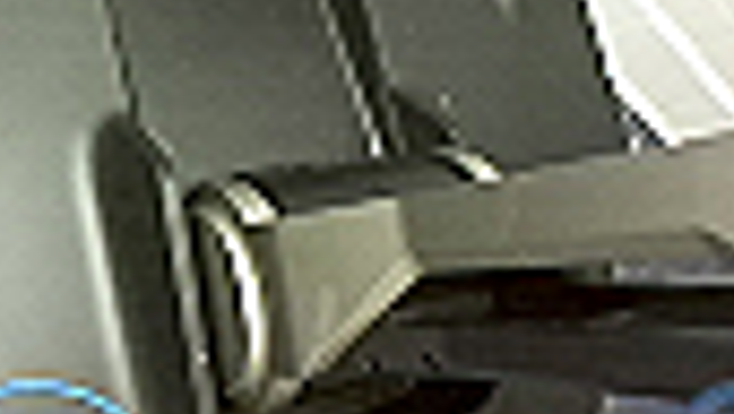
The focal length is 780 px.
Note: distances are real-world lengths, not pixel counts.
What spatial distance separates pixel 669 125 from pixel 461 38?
611 mm

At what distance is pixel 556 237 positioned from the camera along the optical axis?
257 millimetres

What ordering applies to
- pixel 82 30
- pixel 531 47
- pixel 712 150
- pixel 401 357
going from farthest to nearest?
pixel 531 47
pixel 82 30
pixel 401 357
pixel 712 150

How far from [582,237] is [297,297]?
0.458ft

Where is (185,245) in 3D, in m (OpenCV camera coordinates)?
(-0.094, 0.020, 0.393)

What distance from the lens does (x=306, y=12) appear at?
567mm

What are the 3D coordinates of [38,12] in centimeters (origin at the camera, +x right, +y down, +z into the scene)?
(-18.9, -11.3, 42.5)

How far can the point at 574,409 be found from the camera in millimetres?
564

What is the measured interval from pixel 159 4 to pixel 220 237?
0.21 metres

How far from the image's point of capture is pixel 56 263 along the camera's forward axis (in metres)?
0.39

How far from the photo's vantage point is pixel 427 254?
0.29 meters

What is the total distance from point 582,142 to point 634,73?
0.54 metres

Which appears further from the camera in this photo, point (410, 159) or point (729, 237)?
point (410, 159)

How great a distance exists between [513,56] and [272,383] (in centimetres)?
35.8

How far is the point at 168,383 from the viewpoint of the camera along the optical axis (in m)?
0.40

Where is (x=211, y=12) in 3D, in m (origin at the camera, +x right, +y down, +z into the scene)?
(-0.108, -0.135, 0.527)

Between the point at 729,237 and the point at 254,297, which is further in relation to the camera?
the point at 254,297

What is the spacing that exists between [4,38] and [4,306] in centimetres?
15.2

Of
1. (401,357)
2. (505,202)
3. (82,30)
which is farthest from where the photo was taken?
(82,30)

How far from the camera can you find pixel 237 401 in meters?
0.39

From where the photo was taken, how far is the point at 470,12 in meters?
0.61

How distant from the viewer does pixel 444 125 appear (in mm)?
567

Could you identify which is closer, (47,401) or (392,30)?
(47,401)
